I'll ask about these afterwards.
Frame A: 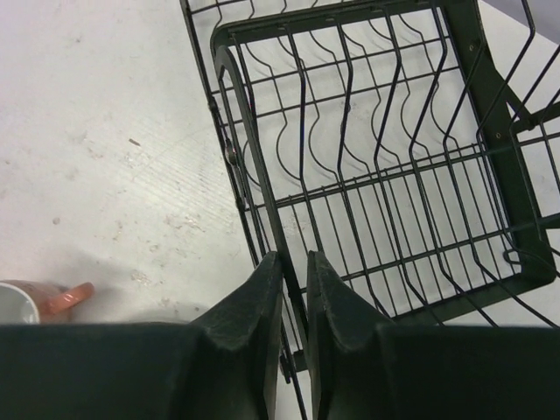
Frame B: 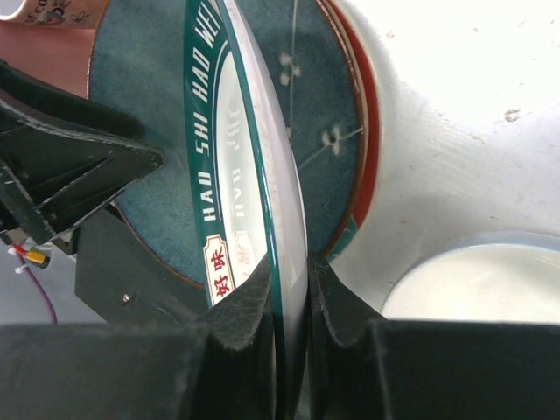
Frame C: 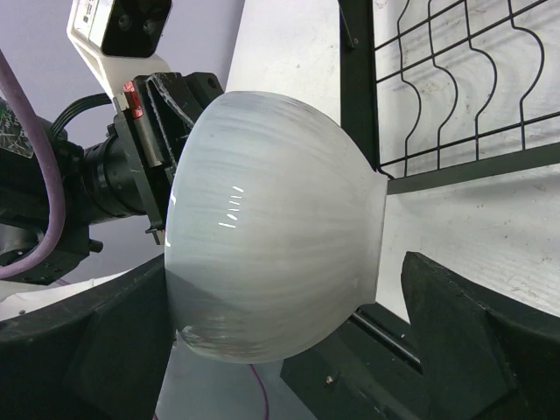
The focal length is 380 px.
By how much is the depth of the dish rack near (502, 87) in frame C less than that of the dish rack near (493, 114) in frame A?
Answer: 7.8 centimeters
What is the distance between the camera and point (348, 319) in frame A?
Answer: 8.0 centimeters
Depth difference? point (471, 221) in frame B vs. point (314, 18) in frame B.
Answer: 2.9 centimeters
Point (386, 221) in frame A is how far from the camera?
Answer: 41.4 centimeters
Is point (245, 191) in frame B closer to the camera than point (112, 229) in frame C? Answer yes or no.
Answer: yes
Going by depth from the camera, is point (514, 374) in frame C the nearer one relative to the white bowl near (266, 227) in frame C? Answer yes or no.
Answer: yes
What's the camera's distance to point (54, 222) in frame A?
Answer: 39.3 centimeters
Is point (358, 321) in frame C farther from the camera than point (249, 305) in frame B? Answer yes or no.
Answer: yes
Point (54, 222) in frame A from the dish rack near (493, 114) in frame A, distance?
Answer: 46.6 centimeters
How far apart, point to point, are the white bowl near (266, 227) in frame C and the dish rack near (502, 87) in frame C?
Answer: 29.3 centimeters
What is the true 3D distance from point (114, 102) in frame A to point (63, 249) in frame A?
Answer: 16.0 centimeters
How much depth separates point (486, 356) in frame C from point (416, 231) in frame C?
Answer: 28.8 centimeters
